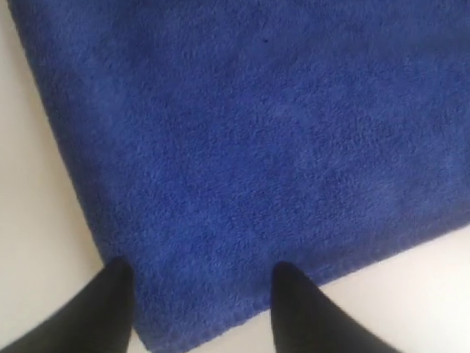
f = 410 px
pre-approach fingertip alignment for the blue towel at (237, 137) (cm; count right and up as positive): (2, 3)
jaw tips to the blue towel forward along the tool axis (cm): 7
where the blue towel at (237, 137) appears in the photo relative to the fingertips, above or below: above
